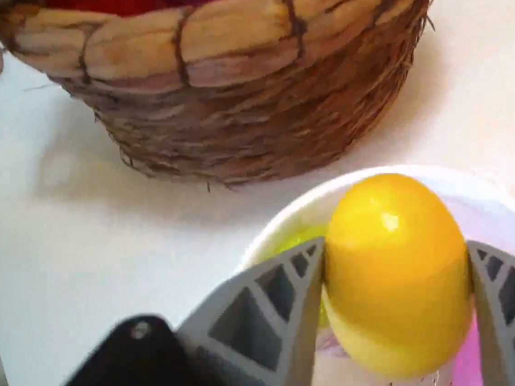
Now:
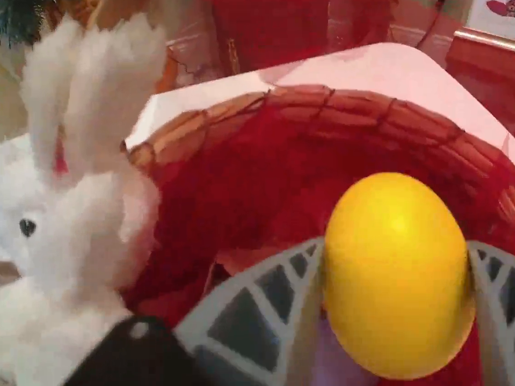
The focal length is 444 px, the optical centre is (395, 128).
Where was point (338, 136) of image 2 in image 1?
out of view
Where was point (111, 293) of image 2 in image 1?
out of view
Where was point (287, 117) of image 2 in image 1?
out of view
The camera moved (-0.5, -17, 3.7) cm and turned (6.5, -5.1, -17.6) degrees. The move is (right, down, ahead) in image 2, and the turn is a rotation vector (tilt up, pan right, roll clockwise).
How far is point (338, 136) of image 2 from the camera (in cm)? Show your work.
Match in image 1: out of view, so can't triangulate
Depth by eye: about 25.2 cm
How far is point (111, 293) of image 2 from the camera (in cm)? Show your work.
Match in image 1: out of view, so can't triangulate
Depth by eye: about 13.5 cm
